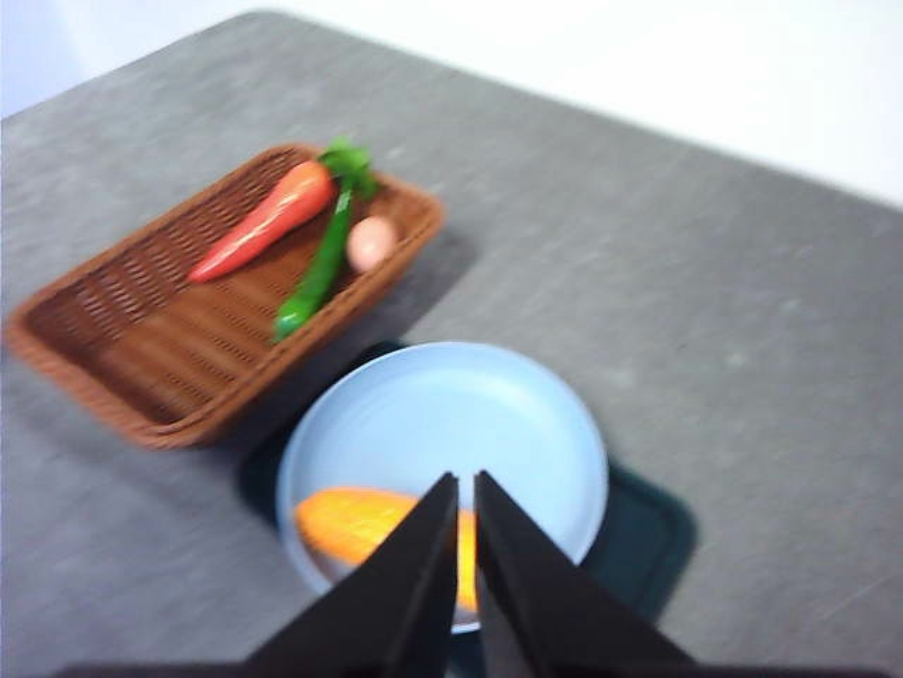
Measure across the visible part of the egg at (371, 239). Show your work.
Real size ≈ 4.8 cm
Edge pixels: (348, 259), (391, 223)
Size in the image = sqrt((391 - 348)^2 + (259 - 223)^2) = 56 px
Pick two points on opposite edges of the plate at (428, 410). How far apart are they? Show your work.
Real size ≈ 20.4 cm
Edge pixels: (278, 480), (601, 440)
Size in the image = sqrt((601 - 278)^2 + (480 - 440)^2) = 325 px
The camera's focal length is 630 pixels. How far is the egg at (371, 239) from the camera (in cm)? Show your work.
Depth = focal length * real size / size in the image = 630 * 4.8 / 56 = 54.0 cm
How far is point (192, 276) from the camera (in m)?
0.527
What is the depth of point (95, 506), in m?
0.412
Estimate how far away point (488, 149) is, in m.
0.705
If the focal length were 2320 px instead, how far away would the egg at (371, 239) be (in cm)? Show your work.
Depth = focal length * real size / size in the image = 2320 * 4.8 / 56 = 198.9 cm
